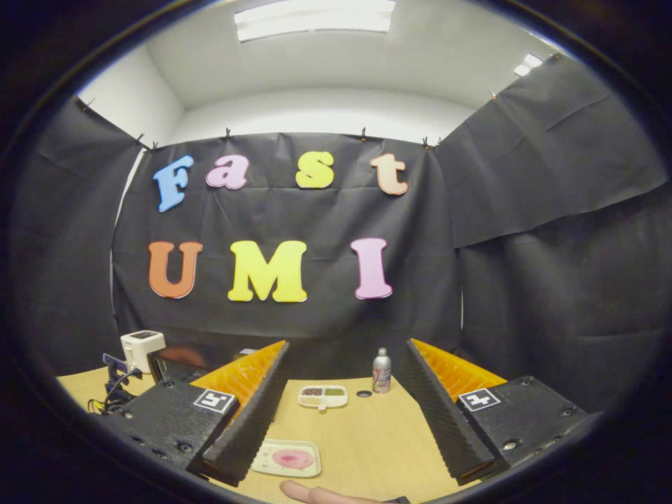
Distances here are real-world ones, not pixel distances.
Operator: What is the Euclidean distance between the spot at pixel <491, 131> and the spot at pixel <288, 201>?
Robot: 106 cm
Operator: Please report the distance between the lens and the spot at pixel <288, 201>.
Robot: 108 cm
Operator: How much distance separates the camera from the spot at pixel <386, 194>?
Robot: 112 cm
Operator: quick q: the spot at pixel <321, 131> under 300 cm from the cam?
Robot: Yes
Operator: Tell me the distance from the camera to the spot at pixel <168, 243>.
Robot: 91 cm
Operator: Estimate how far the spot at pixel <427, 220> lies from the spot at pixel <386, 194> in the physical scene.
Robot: 27 cm
